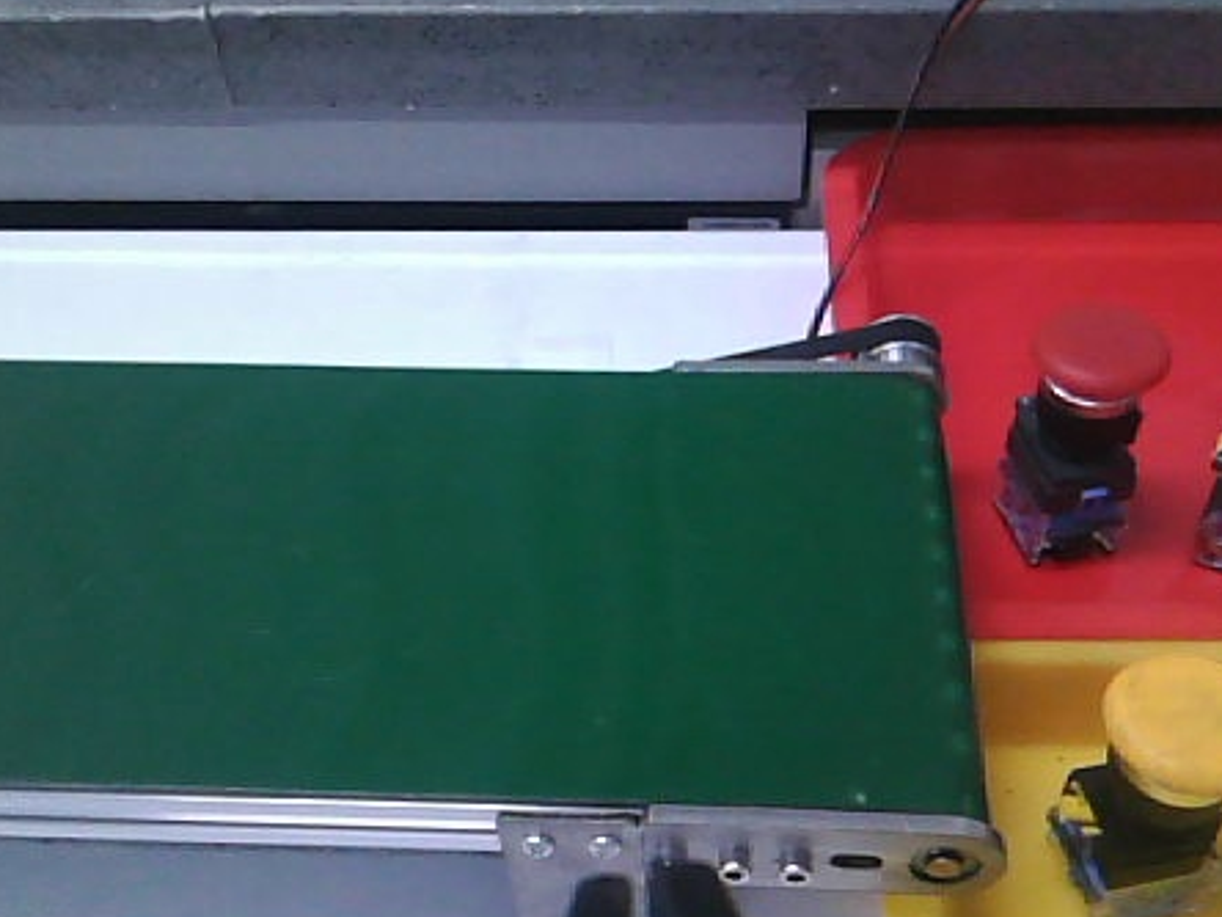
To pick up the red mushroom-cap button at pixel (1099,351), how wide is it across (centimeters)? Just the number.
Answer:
3.6
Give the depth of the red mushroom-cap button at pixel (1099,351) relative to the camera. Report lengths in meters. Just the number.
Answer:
0.388
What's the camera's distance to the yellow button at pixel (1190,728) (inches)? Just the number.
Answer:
12.0
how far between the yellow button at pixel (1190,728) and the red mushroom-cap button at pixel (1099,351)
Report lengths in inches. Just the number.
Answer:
5.1
